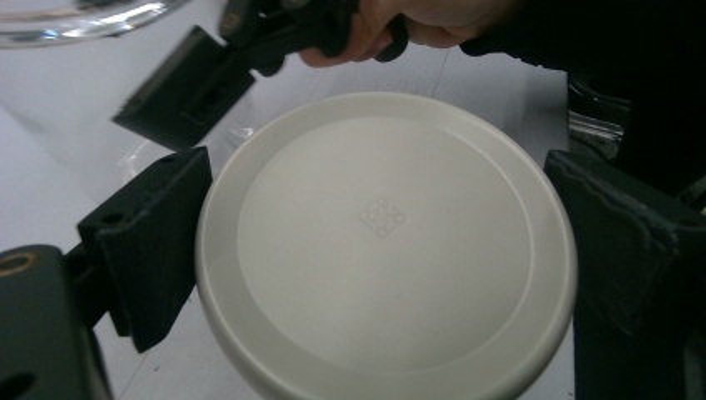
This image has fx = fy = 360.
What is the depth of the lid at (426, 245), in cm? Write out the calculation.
Physical size ≈ 8.2 cm
Edges: (195, 245), (573, 245)
Size in pixels = 573 − 195 = 378 px
Distance = focal length × physical size ÷ size in pixels = 360 × 8.2 ÷ 378 = 7.8 cm
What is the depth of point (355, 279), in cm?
7.7
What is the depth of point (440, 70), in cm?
31.5
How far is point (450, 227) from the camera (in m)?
0.082
